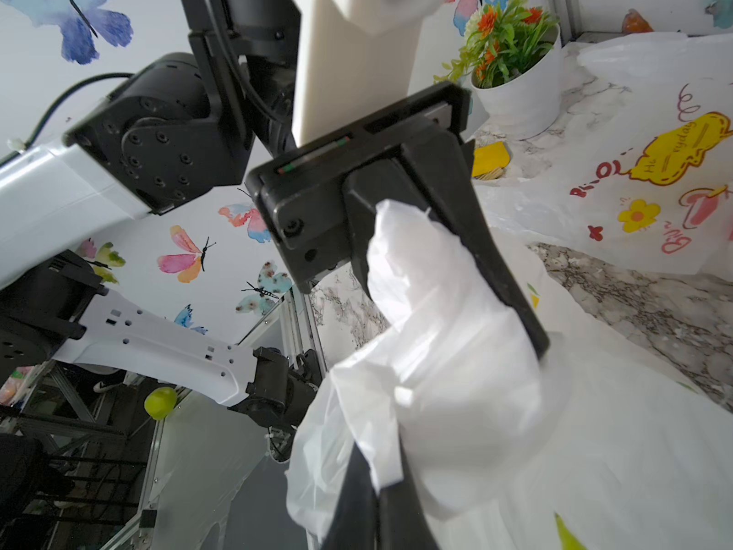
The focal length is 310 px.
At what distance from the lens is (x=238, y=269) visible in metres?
0.694

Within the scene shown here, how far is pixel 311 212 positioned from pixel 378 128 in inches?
1.66

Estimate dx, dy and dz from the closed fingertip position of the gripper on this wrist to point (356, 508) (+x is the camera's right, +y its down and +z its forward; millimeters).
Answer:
(-3, -4, -30)

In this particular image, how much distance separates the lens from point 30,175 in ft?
0.553

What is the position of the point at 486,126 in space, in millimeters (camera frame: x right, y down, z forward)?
(234, -271, 598)

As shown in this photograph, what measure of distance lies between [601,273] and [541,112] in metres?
0.268

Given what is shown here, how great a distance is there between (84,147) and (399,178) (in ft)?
0.575

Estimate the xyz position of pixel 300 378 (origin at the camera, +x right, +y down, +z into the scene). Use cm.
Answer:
(-11.5, 16.7, 53.7)

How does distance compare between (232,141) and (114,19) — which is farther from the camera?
(114,19)

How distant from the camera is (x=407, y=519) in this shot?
6.2 centimetres

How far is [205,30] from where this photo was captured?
0.141 m

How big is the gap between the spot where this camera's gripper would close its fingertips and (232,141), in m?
0.154

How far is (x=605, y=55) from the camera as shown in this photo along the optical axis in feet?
1.378

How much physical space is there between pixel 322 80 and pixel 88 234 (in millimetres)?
196

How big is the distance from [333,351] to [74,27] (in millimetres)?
586

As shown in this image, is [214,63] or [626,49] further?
[626,49]

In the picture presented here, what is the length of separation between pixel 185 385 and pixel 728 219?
556 mm

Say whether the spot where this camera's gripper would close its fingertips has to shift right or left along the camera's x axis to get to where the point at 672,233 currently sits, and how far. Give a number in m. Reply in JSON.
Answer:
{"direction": "right", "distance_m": 0.282}

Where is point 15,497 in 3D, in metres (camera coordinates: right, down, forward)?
(-1.874, 1.105, 1.655)

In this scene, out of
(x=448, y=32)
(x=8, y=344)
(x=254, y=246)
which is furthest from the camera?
(x=254, y=246)

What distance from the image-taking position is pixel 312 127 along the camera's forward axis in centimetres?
11.7

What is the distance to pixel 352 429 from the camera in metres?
0.079

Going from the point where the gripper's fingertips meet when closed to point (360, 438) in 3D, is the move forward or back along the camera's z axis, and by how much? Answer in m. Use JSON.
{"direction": "back", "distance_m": 0.019}

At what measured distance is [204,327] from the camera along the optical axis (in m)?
0.731

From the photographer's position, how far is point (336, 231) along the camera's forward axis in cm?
11.5

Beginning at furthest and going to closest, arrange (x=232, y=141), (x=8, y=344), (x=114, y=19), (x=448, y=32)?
(x=448, y=32) → (x=114, y=19) → (x=8, y=344) → (x=232, y=141)

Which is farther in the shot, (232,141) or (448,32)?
(448,32)
